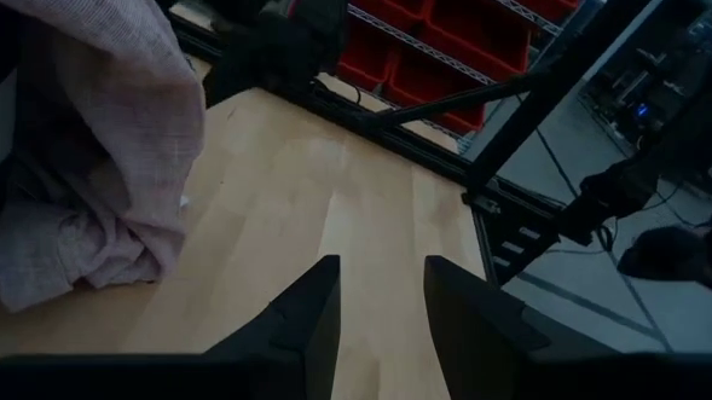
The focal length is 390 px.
(1) i need the depth for the spot at column 376, row 287
Report lengths in cm.
Solution: 44.5 centimeters, roughly.
(2) Could you tell me how far apart the spot at column 287, row 280 and the spot at column 438, row 317 really are? Report lengths in cm.
Solution: Approximately 31.9 centimeters.
(3) Is the spot at column 150, row 151 nearer the camera than the spot at column 340, row 218, or is it the reverse?
Solution: That's the spot at column 150, row 151.
(4) Who's closer to the camera, the spot at column 438, row 317 or the spot at column 287, row 280?
Solution: Closer: the spot at column 438, row 317
(5) distance camera the spot at column 600, row 261
Report lengths in cm.
Solution: 255.2 centimeters or so.
